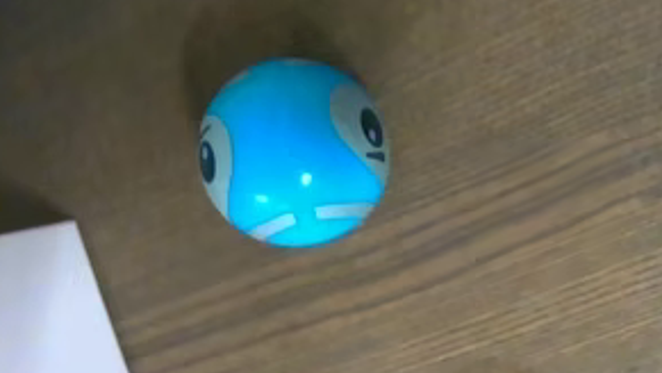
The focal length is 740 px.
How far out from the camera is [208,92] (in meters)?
0.299

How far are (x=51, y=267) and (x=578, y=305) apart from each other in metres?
0.205

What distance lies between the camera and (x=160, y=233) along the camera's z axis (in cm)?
31.6

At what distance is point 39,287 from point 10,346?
28 mm

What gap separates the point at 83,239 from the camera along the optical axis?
331 millimetres

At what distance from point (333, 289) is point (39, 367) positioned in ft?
0.362

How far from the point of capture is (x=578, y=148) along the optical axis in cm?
24.4

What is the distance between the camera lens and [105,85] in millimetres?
318

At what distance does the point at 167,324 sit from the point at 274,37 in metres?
0.126

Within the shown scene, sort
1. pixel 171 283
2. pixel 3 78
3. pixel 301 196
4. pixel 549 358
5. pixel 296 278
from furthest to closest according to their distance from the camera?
pixel 3 78, pixel 171 283, pixel 296 278, pixel 549 358, pixel 301 196

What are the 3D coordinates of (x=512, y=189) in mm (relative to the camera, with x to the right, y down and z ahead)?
(64, 1, 255)

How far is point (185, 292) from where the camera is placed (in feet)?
1.031

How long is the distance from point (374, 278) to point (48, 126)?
0.152 metres

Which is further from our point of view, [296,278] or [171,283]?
[171,283]

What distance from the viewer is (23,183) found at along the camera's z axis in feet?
1.116

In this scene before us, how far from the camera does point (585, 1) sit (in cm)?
23.9

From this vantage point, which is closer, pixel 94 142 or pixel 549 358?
pixel 549 358

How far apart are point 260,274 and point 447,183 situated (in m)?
0.085

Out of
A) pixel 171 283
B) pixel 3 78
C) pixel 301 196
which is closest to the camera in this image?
pixel 301 196

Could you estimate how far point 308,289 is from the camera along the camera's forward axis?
291mm

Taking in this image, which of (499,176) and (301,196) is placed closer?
(301,196)

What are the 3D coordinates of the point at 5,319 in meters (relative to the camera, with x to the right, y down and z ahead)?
(-0.114, 0.049, 0.285)

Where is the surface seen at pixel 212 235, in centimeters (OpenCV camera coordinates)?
(-4.5, 2.0, 30.6)
